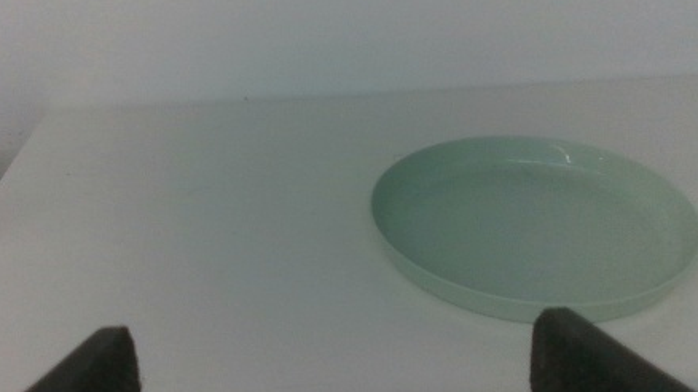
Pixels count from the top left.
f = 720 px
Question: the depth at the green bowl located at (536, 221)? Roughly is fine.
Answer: I'd say 44 cm.

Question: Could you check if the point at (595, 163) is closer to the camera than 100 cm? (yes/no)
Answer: yes

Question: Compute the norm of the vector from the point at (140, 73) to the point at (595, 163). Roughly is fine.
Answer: It comes to 37 cm.

